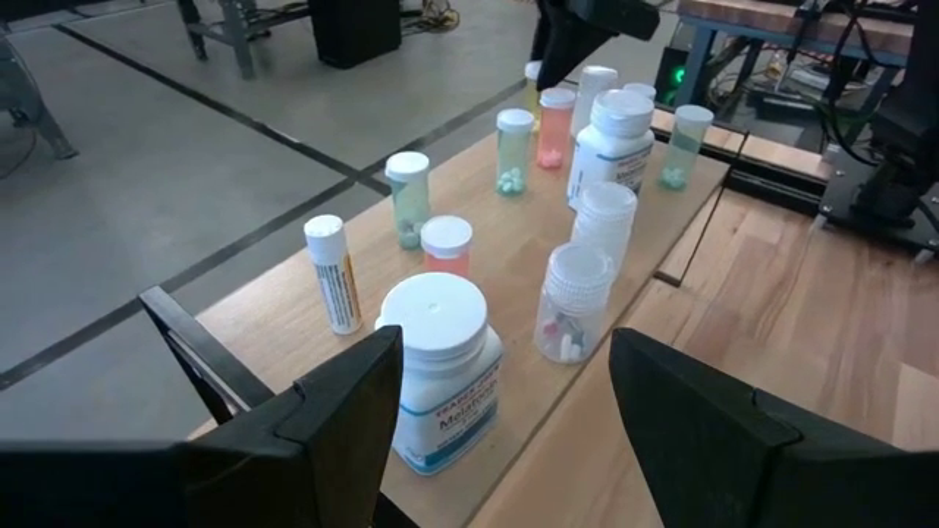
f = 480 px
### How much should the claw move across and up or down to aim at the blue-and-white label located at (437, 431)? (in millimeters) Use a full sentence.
Depth aside, aligning with the blue-and-white label located at (437, 431) needs a move of 24mm left and 71mm down.

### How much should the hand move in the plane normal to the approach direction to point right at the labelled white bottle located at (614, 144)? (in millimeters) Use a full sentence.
To center the labelled white bottle located at (614, 144) on the tool axis, the gripper moves 82mm right and 25mm up.

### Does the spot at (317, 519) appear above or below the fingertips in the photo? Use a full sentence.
The spot at (317, 519) appears below the fingertips in the photo.

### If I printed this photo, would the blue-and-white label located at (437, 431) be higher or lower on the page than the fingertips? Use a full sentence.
The blue-and-white label located at (437, 431) is lower in the photo.

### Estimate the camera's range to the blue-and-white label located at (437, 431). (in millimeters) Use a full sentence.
From the viewpoint of this photo, the blue-and-white label located at (437, 431) is 189mm away.

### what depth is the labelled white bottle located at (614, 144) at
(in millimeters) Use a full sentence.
The z-distance from the camera to the labelled white bottle located at (614, 144) is 313mm.

